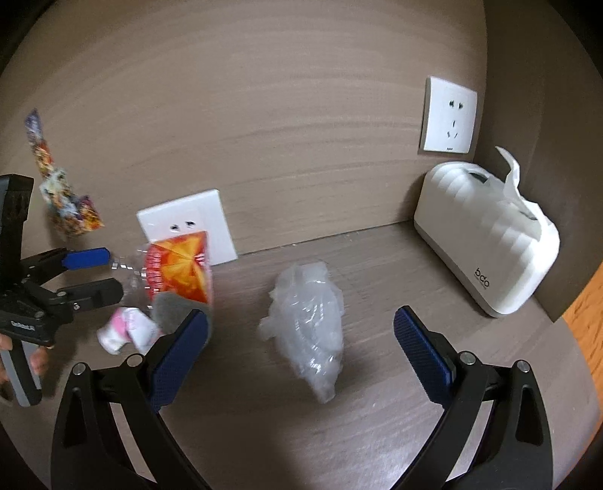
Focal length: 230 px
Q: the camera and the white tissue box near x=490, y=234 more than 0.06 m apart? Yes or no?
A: Yes.
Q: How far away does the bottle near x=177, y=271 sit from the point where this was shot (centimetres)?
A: 17.6 cm.
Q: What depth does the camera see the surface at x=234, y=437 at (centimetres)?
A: 11.7 cm.
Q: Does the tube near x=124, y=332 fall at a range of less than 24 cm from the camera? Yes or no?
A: Yes.
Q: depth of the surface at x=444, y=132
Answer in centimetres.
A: 19.9 cm.
